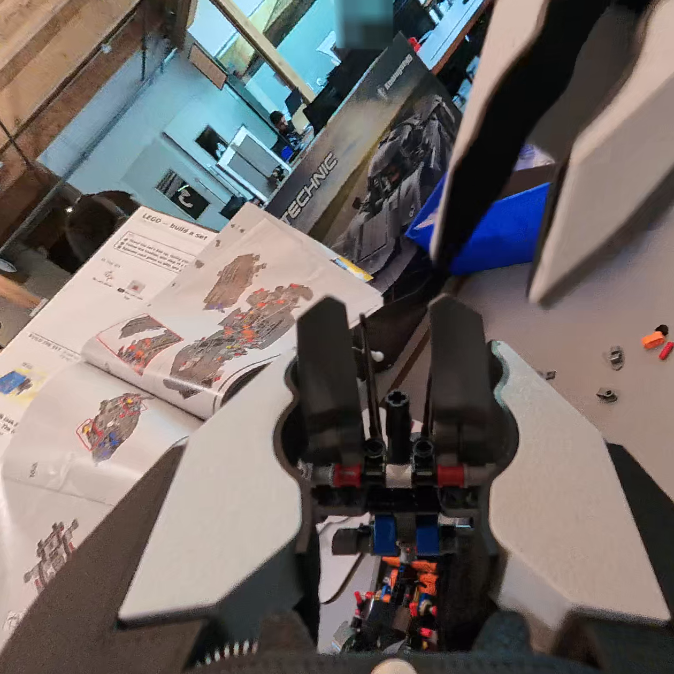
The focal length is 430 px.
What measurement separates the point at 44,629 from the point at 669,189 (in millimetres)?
119

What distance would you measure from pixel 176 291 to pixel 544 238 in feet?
1.628

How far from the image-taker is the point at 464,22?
210.4 centimetres

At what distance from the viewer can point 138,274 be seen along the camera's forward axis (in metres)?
0.554

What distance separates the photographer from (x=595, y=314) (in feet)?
1.281

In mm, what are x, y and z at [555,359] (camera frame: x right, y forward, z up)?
(216, 393, -25)

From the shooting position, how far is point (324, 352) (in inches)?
4.31

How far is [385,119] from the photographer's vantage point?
2.079ft

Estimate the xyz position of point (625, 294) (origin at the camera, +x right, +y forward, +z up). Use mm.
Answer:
(274, 378, 38)

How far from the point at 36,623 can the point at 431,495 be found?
0.292 ft

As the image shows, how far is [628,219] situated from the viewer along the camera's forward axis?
0.073m

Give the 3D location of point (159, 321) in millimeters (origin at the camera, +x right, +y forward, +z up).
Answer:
(-178, 488, 9)

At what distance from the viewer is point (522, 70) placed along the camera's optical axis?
10.0 centimetres

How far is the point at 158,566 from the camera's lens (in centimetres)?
6.7

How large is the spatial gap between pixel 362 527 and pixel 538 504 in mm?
77

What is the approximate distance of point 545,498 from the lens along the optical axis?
7.0 centimetres
